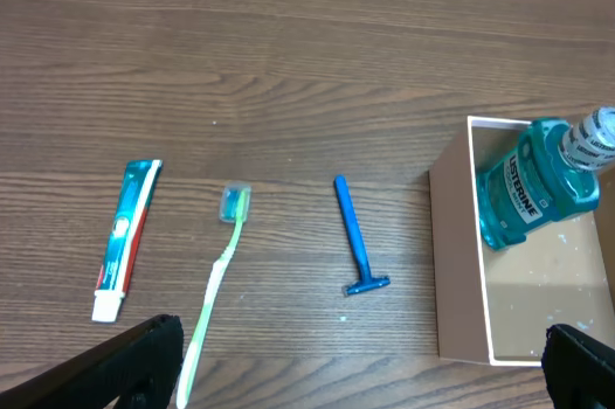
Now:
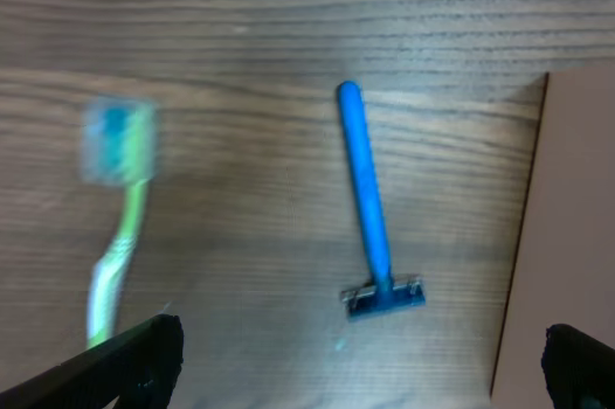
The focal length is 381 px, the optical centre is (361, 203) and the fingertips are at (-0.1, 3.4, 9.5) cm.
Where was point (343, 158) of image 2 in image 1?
[338, 212]
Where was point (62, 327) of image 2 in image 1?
[186, 305]
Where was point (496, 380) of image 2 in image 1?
[439, 342]
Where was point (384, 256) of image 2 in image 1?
[364, 255]
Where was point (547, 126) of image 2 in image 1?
[432, 189]
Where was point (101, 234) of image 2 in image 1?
[216, 251]
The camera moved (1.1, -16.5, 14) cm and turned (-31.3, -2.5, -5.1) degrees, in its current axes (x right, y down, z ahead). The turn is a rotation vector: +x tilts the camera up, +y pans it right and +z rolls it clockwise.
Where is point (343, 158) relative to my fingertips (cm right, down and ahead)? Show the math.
Same point in image 1: (338, 212)
Lens distortion: small
With the camera's turn undone = (338, 212) rotated by (31.3, 2.5, 5.1) degrees = (362, -18)
Shift in y = -18 - 158 = -176 px
Pixels from centre = -18 - 203 = -221 px
Depth = (focal length · move down - pixels from centre · move ahead) / shift = (381 · (-16.5) - (-221) · 14) / (-176) = (-6286.5 - (-3094)) / (-176) = -3192.5 / (-176) = 18.1 cm
Right of the camera = (x - centre x) · depth / focal length = (343 - 361) · 18.1 / 381 = -0.9 cm
Down from the camera = (y - centre y) · depth / focal length = (158 - 203) · 18.1 / 381 = -2.1 cm
From the fingertips = (right, down, depth) - fingertips = (-0.9, -2.1, 18.1) - (-0.1, 3.4, 9.5) = (-0.8, -5.5, 8.6) cm
If I closed now, would that point be between the fingertips? no
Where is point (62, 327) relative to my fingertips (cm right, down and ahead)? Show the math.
Same point in image 1: (186, 305)
Lens distortion: small
With the camera's turn undone = (186, 305) rotated by (31.3, 2.5, 5.1) degrees = (204, 76)
Shift in y = 76 - 327 = -251 px
Pixels from centre = 76 - 203 = -127 px
Depth = (focal length · move down - pixels from centre · move ahead) / shift = (381 · (-16.5) - (-127) · 14) / (-251) = (-6286.5 - (-1778)) / (-251) = -4508.5 / (-251) = 18.0 cm
Right of the camera ≈ -14.3 cm
Down from the camera ≈ 6.0 cm
From the fingertips = (right, down, depth) - fingertips = (-14.3, 6.0, 18.0) - (-0.1, 3.4, 9.5) = (-14.2, 2.6, 8.5) cm
If I closed now, would that point be between the fingertips? no
